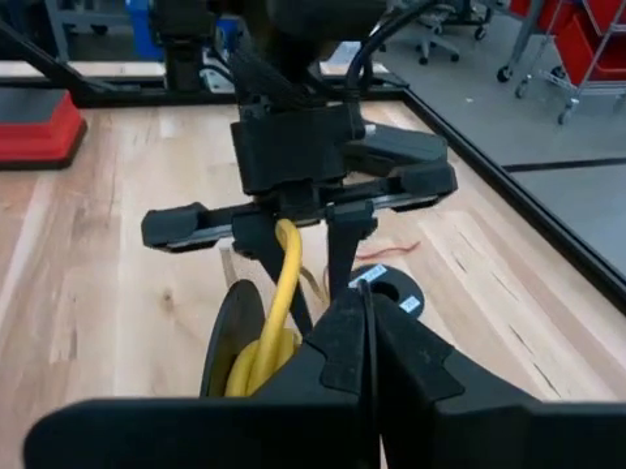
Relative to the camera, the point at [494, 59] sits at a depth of 3561 millimeters.
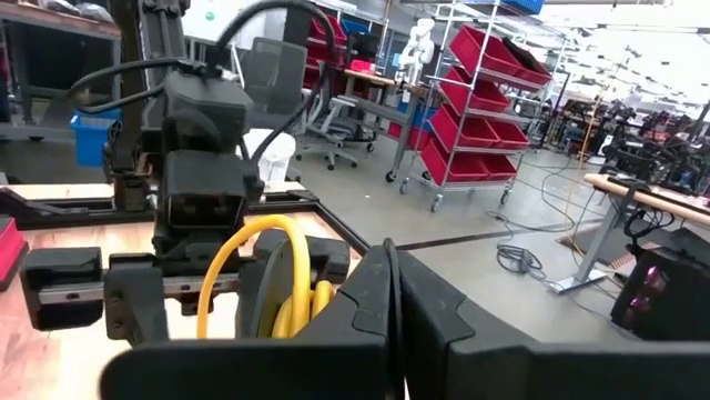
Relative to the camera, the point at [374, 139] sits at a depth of 4787 millimeters.
